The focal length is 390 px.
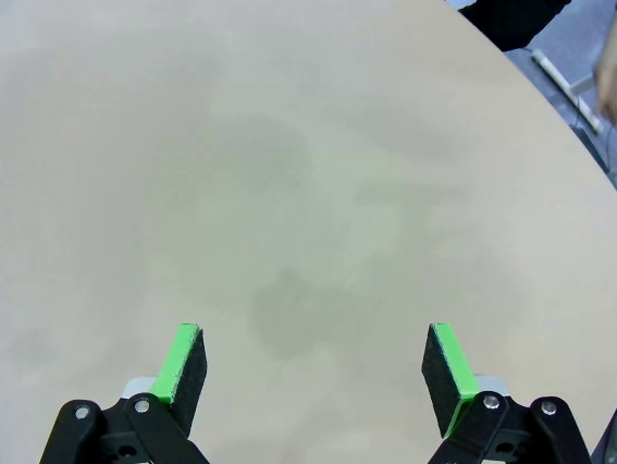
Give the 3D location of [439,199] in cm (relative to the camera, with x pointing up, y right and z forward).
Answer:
(2.5, 10.2, 29.6)

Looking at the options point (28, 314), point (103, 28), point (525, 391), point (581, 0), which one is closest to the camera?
point (28, 314)

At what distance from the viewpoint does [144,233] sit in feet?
0.824

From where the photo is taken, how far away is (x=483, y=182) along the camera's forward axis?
1.008 ft

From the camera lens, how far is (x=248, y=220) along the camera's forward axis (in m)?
0.266

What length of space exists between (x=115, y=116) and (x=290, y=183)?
5.44 inches

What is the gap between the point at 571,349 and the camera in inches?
12.17

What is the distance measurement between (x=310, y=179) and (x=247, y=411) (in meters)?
0.168

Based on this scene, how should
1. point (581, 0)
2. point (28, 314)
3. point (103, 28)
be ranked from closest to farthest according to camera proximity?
point (28, 314)
point (103, 28)
point (581, 0)

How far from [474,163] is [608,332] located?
0.244 m

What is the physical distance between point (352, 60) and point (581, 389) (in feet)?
1.255

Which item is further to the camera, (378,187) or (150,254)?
(378,187)

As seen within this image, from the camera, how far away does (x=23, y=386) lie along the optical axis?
0.717 feet

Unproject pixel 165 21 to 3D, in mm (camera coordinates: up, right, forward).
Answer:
(169, -114, 270)

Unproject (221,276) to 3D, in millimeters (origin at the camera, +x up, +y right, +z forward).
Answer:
(-29, -58, 258)

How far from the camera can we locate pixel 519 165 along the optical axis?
0.318m

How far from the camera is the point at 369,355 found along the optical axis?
271mm

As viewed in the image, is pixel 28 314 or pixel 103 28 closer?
pixel 28 314

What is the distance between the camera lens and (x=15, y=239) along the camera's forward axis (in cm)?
23.1

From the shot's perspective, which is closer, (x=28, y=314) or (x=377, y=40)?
(x=28, y=314)

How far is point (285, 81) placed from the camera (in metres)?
0.283

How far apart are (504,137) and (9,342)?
1.442 feet

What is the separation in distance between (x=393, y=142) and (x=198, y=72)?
15.8 cm
